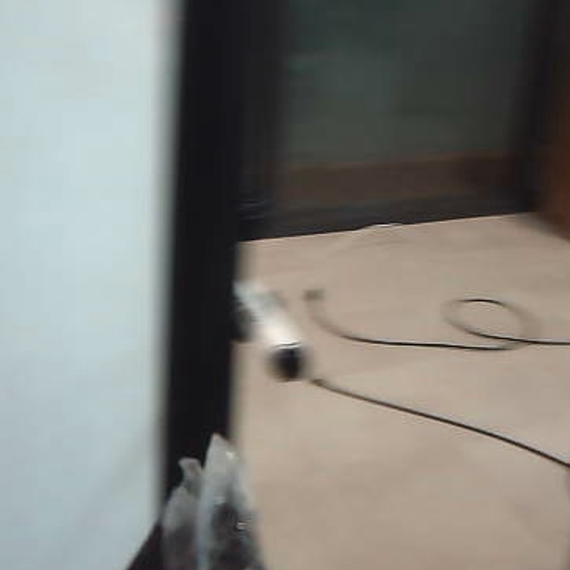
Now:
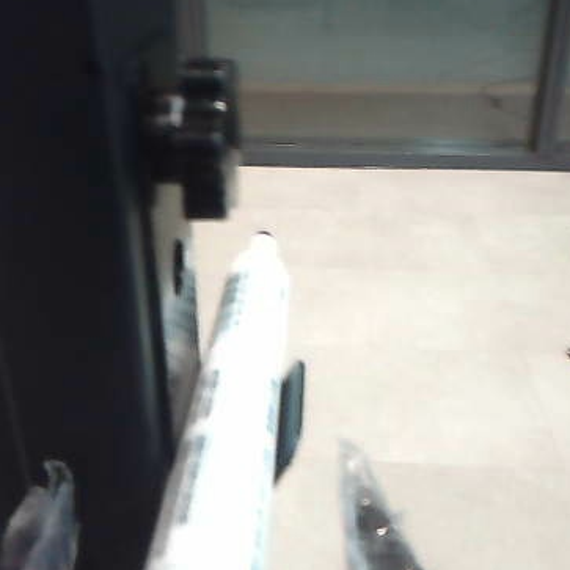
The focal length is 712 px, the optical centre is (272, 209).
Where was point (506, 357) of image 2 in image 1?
[265, 390]
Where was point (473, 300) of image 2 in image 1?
hidden
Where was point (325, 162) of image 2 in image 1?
hidden
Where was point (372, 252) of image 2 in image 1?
hidden
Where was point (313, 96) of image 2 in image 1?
hidden
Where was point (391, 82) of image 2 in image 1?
hidden
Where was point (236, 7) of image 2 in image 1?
out of view
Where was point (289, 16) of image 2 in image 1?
hidden
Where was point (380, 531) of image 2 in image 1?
on the gripper
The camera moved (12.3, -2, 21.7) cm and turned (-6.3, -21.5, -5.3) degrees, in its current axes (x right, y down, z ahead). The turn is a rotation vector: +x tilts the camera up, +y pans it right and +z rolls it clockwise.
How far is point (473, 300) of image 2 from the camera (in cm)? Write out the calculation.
Same point in image 1: hidden, so can't triangulate
Depth by eye ≈ 160.0 cm
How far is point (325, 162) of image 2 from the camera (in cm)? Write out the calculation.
Same point in image 1: hidden, so can't triangulate
Depth by eye ≈ 212.6 cm
